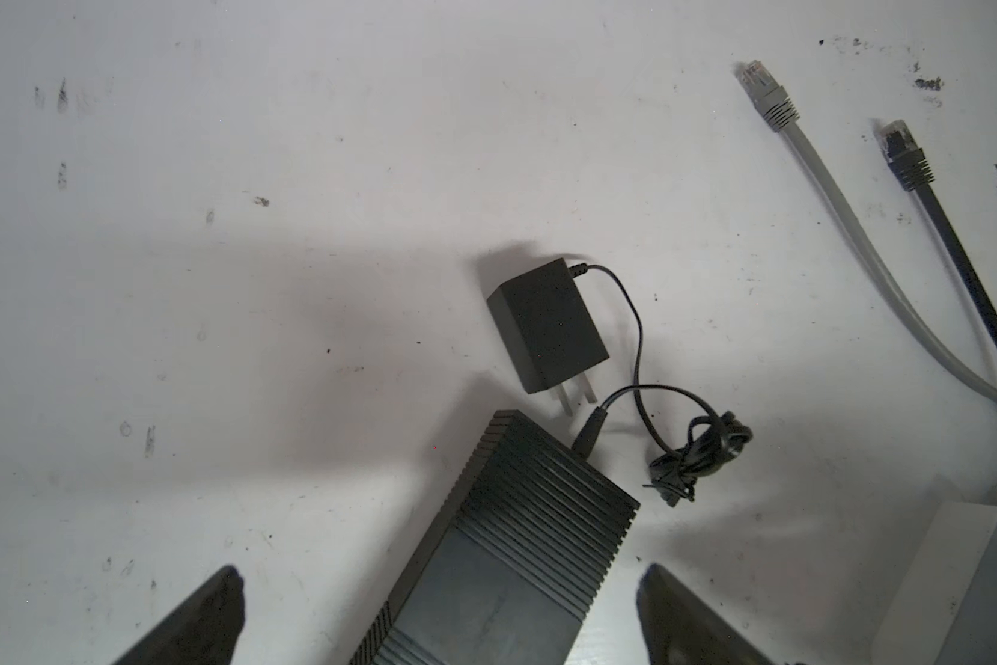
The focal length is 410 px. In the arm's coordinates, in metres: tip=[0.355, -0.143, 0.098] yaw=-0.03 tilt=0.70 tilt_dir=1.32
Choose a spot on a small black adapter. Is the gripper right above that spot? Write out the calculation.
Small black adapter: pixel (555, 347)
Spot straight below the gripper: (397, 520)
Error right in the image ≈ 0.065 m
Error up in the image ≈ 0.069 m
Image right, in the arm's axes = (cos(yaw), sin(yaw)) = (cos(-0.03), sin(-0.03)) = (1.000, -0.030)
Image up, in the arm's axes = (-sin(yaw), cos(yaw)) = (0.030, 1.000)
Move = error right × image right + error up × image up = 0.065 × (1.000, -0.030) + 0.069 × (0.030, 1.000) = (0.067, 0.067) m
Goal = tip + move = (0.355, -0.143) + (0.067, 0.067) = (0.422, -0.076) m
Length of the move = √(0.067² + 0.067²) = 0.095 m
Lined up (within 0.02 m)? 0.095 ≥ 0.02, so no
